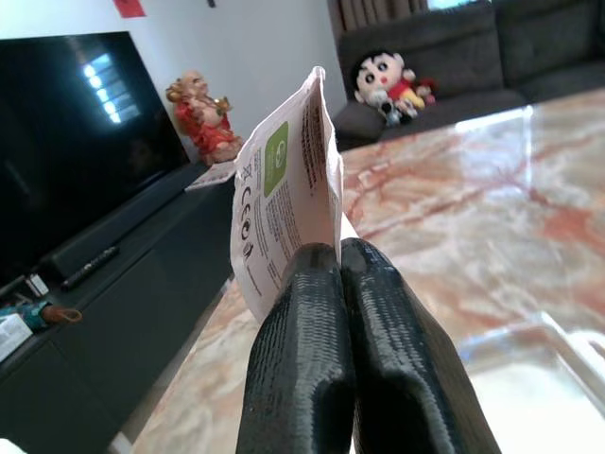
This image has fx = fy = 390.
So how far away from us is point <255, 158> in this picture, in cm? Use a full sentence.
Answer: Measured from the camera, point <255, 158> is 13.0 cm away.
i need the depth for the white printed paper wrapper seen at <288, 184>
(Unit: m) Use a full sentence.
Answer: Along the camera's viewing axis, the white printed paper wrapper seen at <288, 184> is 0.135 m out.
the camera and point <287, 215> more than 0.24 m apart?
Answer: no
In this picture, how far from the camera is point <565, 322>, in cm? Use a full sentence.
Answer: Point <565, 322> is at a depth of 28.2 cm.
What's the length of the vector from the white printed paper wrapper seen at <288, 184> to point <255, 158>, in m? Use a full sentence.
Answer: The Euclidean distance from the white printed paper wrapper seen at <288, 184> to point <255, 158> measures 0.015 m.
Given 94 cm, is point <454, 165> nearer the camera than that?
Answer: yes
